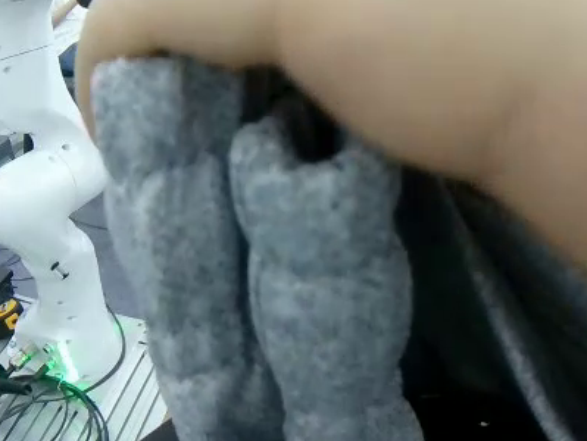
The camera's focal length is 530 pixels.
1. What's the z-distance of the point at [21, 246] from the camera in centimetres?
67.4
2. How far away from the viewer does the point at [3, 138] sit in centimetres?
255.0
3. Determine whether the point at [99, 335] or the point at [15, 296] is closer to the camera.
point at [99, 335]
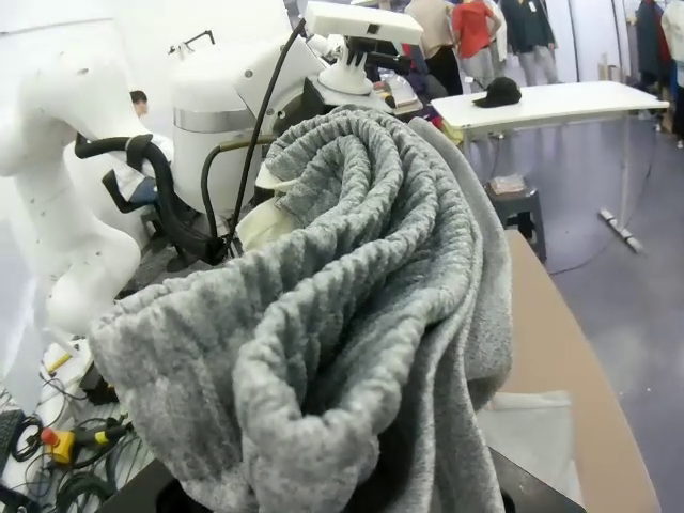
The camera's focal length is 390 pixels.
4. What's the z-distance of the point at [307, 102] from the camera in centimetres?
26.3
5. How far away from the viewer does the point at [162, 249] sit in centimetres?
350.2
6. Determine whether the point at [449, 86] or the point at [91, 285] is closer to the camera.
point at [91, 285]
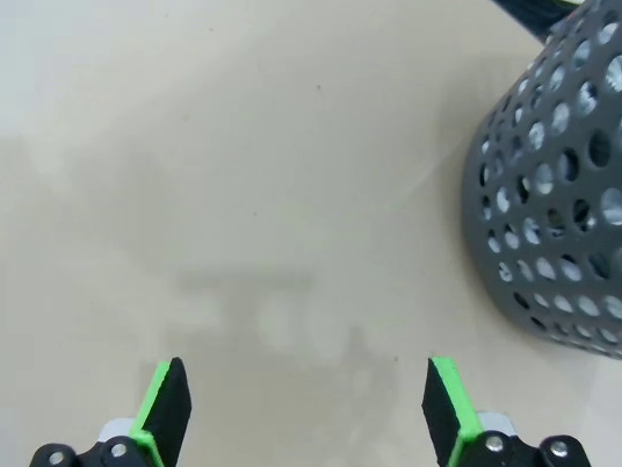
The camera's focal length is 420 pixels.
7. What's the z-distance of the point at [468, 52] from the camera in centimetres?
31.3
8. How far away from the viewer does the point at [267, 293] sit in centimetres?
25.3
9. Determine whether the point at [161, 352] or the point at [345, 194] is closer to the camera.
point at [161, 352]
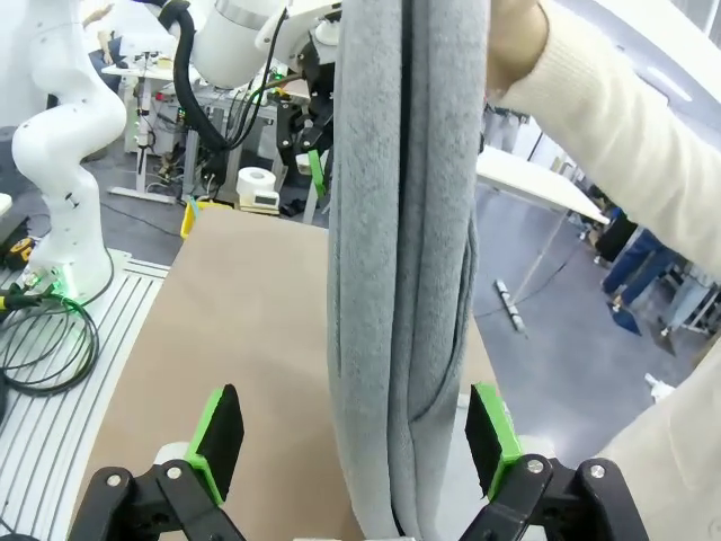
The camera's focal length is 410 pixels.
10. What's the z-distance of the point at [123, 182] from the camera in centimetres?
244.1
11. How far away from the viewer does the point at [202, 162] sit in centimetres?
231.7
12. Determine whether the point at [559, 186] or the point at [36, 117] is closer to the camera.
point at [36, 117]
